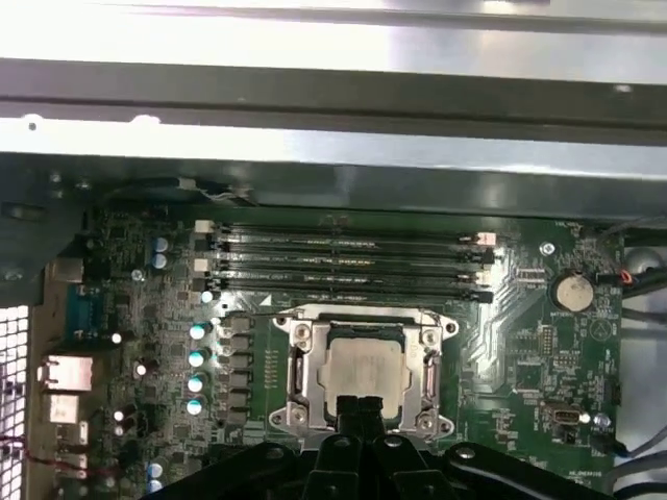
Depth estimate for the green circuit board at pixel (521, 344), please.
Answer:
about 0.23 m
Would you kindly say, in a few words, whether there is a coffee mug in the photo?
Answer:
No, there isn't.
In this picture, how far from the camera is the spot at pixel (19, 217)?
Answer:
about 0.15 m
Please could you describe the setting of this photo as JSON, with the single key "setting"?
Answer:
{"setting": "inside an open metal computer case"}
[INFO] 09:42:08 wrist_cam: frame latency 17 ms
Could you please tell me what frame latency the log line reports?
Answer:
The log line reports a frame latency of 17 ms.
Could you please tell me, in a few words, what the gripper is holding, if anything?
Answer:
Nothing that can be seen
